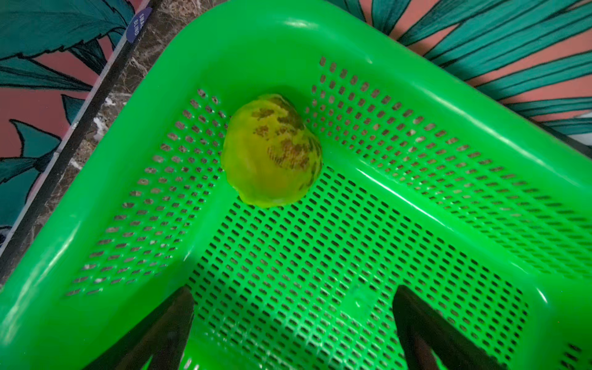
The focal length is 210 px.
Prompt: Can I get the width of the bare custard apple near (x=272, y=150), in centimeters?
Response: 6cm

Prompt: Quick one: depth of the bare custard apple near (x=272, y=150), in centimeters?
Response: 13cm

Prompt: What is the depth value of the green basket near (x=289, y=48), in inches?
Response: 5in

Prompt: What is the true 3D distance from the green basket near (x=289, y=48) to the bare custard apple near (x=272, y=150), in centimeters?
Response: 6cm

